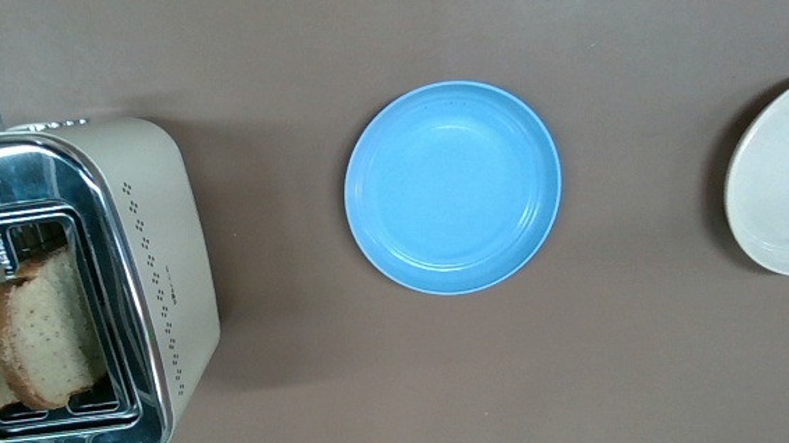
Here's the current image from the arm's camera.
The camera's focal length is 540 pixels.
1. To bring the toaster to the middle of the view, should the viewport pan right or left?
Left.
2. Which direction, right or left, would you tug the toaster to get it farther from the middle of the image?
Left.
